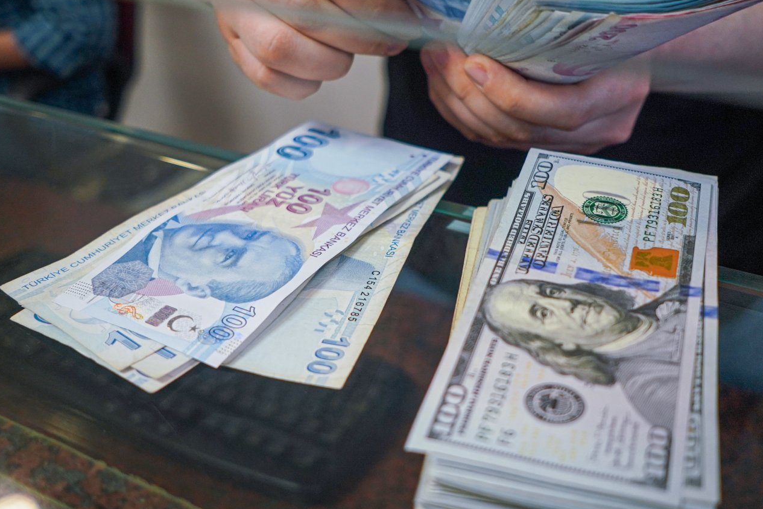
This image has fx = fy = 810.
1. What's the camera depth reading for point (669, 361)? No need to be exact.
0.24m or so.
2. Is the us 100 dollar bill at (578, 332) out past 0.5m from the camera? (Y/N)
N
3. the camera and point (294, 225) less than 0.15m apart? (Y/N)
N
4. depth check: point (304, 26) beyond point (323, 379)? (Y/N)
Y
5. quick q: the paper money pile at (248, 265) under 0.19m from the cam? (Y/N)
N
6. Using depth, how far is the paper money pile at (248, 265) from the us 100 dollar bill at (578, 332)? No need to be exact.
Roughly 0.12m.
